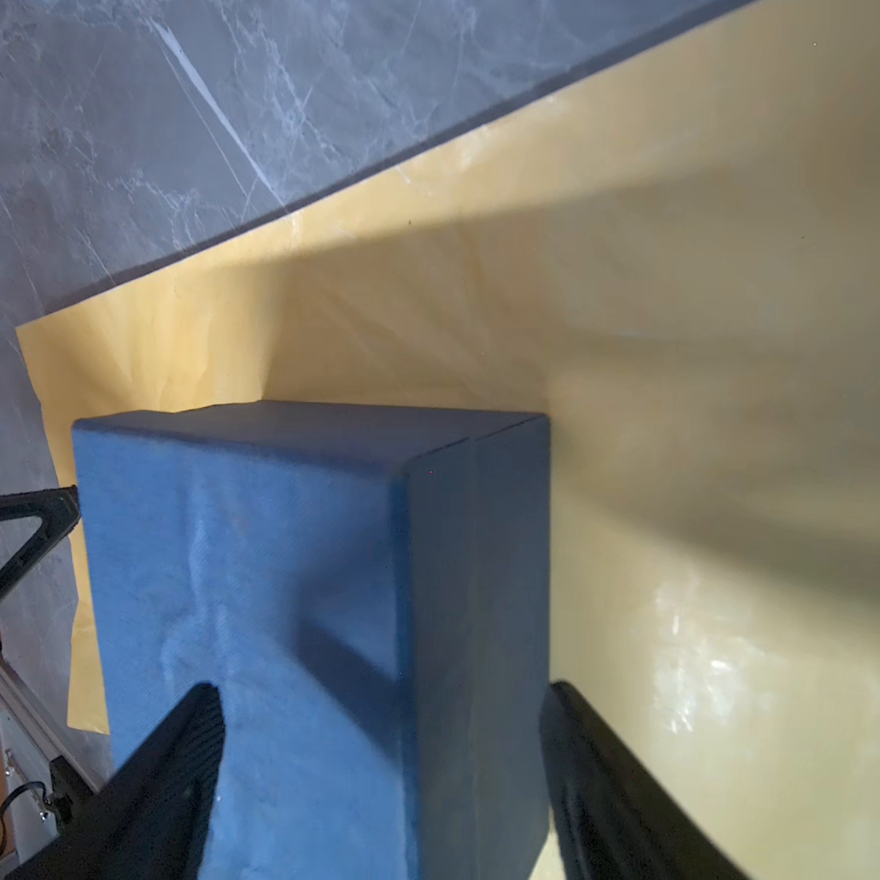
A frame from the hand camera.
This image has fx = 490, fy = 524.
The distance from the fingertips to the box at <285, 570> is 3 centimetres.
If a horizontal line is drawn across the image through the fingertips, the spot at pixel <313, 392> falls above it.
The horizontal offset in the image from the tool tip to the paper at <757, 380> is 8 centimetres right.
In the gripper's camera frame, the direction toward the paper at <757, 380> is up.
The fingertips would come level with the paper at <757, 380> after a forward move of 4 centimetres.
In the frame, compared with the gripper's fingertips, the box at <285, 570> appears higher.
